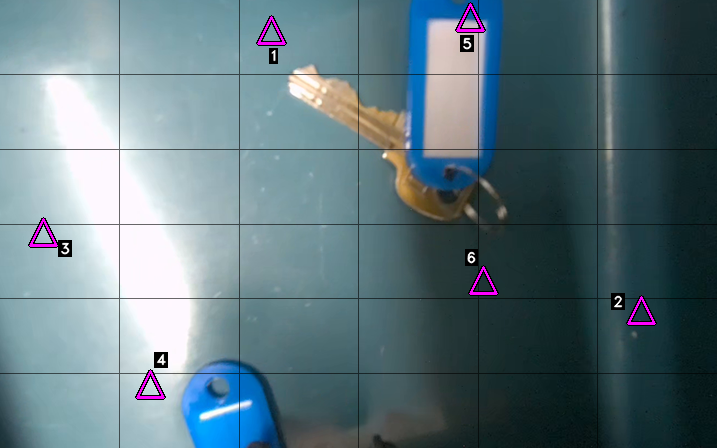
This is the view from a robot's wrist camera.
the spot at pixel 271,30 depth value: 3.3 inches.
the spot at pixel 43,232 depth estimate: 3.1 inches.
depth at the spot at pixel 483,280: 4.1 inches.
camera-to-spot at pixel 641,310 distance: 4.3 inches.
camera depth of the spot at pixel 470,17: 3.6 inches.
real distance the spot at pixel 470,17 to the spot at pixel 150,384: 4.5 inches.
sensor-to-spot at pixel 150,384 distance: 3.5 inches.
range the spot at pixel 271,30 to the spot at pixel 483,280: 3.1 inches.
